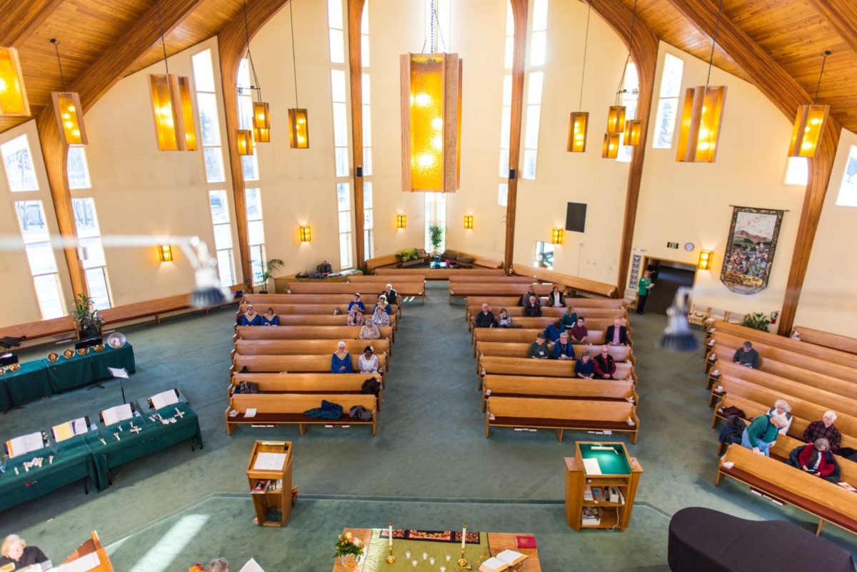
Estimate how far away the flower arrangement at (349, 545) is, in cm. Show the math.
Edge pixels: (334, 546), (364, 546)
Physical size ≈ 27.6 cm
Size in the image = 364 − 334 = 30 px
Focal length ≈ 490 px
Distance from the camera = focal length × physical size / size in the image = 490 × 27.6 / 30 = 450.8 cm
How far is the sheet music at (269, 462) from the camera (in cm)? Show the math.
Edge pixels: (254, 460), (285, 462)
Physical size ≈ 35.1 cm
Size in the image = √((285 − 254)² + (462 − 460)²) = 31 px
Distance from the camera = focal length × physical size / size in the image = 490 × 35.1 / 31 = 554.8 cm
